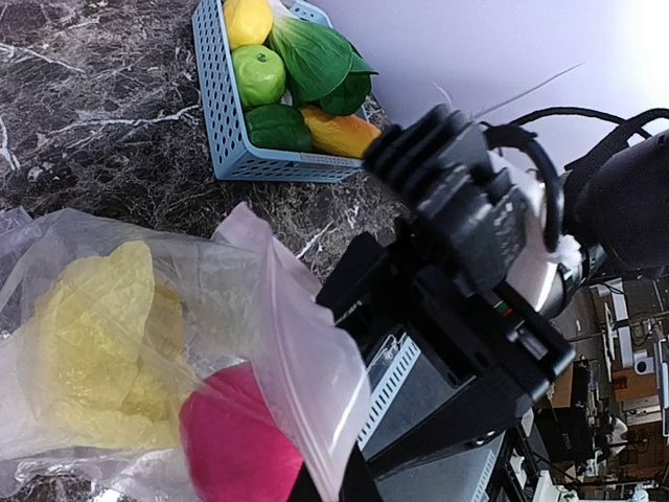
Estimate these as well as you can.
The spot at x=430, y=78 is more remote from the camera than the spot at x=376, y=321 by 0.485 m.
The distance between the lens and the spot at x=300, y=167 is 0.388 m.
Between the spot at x=430, y=78 and the spot at x=502, y=217, the distance is 0.703 m.
The spot at x=502, y=217 lies at roughly 0.073 m from the camera.
The range from the camera to the spot at x=465, y=476 is 0.539 m.
